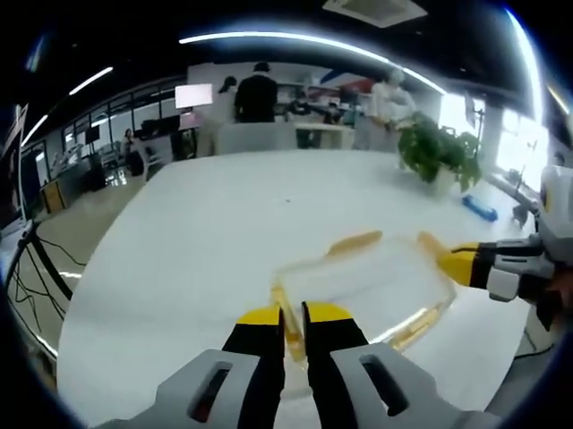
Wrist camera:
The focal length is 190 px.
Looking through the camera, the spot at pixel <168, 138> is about 330.2 cm away.
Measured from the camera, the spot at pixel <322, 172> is 67.5 cm away.
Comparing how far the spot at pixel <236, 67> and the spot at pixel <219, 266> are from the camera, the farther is the spot at pixel <236, 67>.
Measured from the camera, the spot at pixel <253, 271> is 27.0 cm away.
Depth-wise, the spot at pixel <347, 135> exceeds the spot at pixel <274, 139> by 180.2 cm.
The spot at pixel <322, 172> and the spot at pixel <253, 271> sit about 49.9 cm from each other.
